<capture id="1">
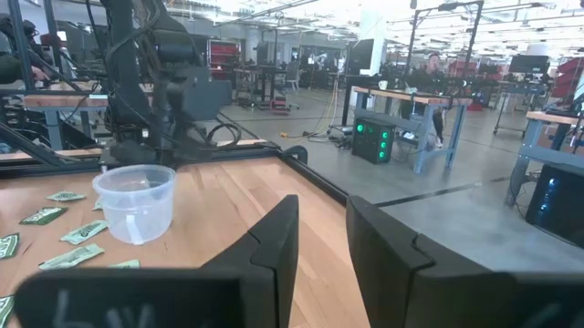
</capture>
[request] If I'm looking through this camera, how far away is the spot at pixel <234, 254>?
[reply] 0.06 metres
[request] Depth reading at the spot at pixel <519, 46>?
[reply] 4.42 metres
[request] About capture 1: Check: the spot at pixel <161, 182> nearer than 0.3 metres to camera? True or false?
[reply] false
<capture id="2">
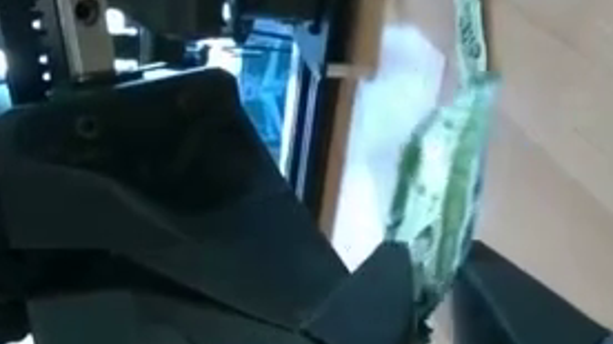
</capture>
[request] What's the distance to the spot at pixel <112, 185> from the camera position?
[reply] 0.15 metres
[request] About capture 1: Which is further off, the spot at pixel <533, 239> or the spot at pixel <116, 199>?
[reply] the spot at pixel <533, 239>
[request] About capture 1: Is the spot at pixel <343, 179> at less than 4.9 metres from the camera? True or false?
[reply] true
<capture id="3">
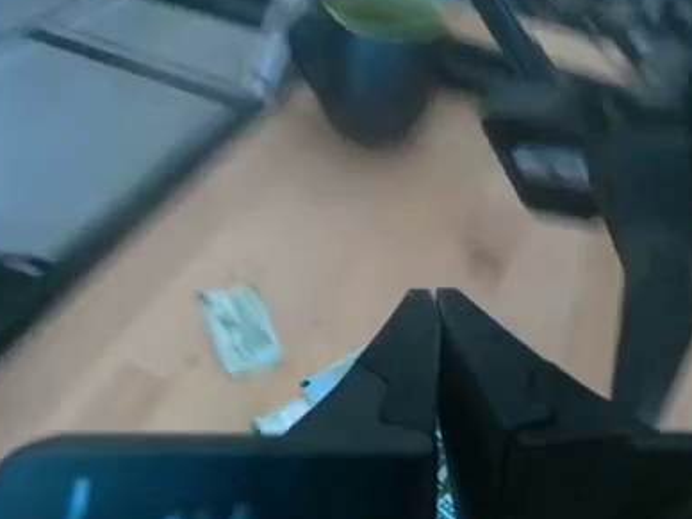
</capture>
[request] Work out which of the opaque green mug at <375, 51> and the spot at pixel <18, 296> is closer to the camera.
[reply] the spot at pixel <18, 296>
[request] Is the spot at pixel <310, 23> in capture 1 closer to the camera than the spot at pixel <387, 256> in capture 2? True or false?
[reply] false
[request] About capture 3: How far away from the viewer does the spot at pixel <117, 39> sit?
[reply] 2.11 metres
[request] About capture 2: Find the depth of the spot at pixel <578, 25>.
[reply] 0.29 metres
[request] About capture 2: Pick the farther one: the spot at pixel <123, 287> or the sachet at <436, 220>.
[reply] the spot at pixel <123, 287>
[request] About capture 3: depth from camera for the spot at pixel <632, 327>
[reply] 0.14 metres
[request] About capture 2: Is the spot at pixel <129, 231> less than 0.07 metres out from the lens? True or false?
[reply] false
